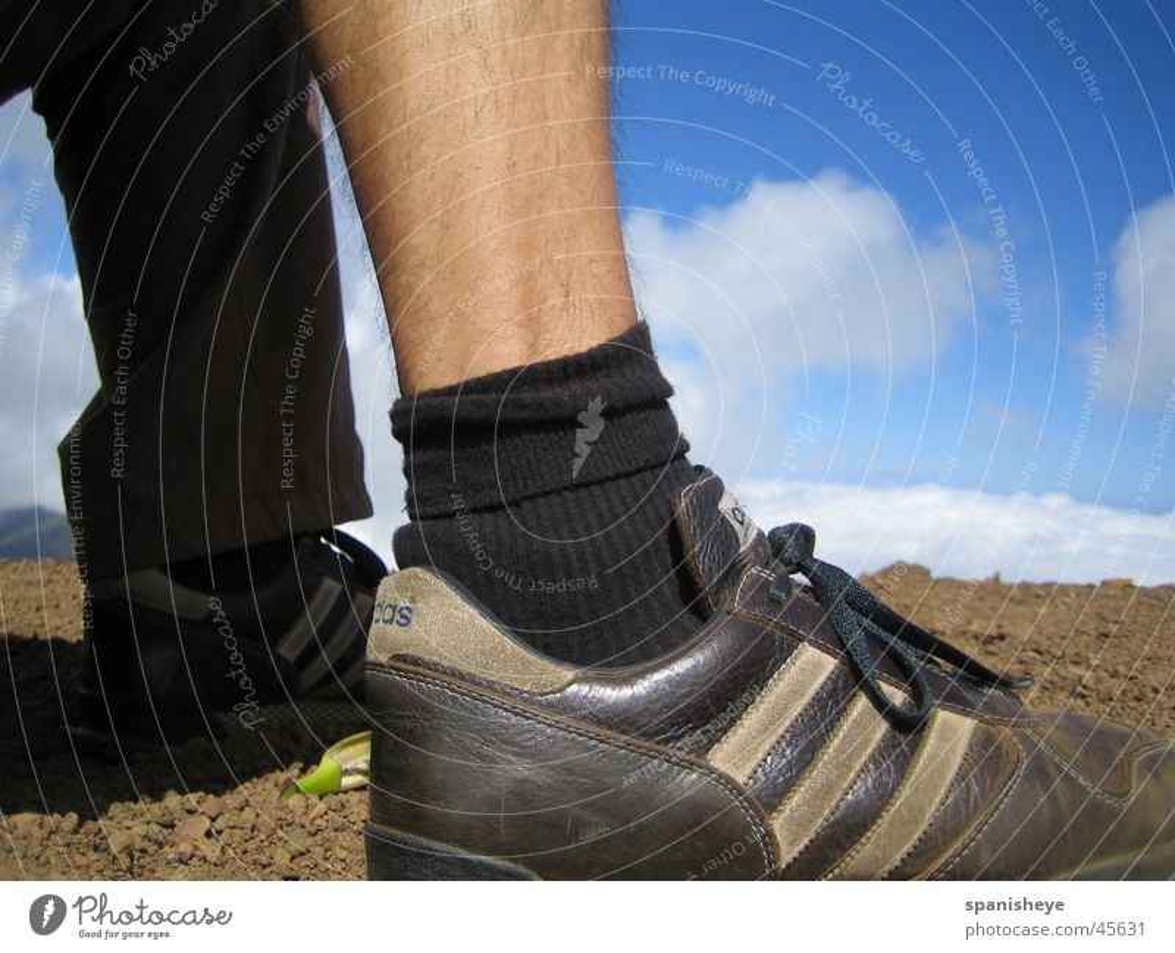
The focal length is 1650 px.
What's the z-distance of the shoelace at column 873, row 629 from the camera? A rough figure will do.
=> It's about 53 cm away.
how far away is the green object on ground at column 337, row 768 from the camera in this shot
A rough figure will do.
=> Close to 62 cm.
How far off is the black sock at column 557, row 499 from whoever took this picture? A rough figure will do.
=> Around 52 cm.
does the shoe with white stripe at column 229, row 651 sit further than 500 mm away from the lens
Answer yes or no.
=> yes
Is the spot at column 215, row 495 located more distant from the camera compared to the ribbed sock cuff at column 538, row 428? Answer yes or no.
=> yes
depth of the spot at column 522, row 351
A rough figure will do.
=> About 49 cm from the camera.
